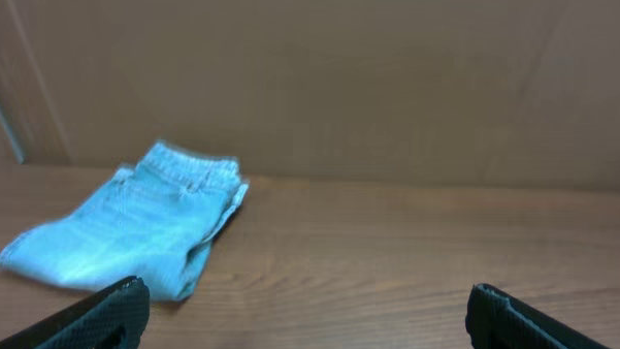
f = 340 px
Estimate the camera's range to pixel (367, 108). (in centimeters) 58.0cm.
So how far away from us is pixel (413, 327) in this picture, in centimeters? 38.3cm.
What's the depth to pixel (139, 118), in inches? 23.4in.
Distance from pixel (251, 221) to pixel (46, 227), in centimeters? 26.7cm.
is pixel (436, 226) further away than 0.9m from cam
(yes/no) No.
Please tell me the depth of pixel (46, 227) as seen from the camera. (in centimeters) 42.5cm.
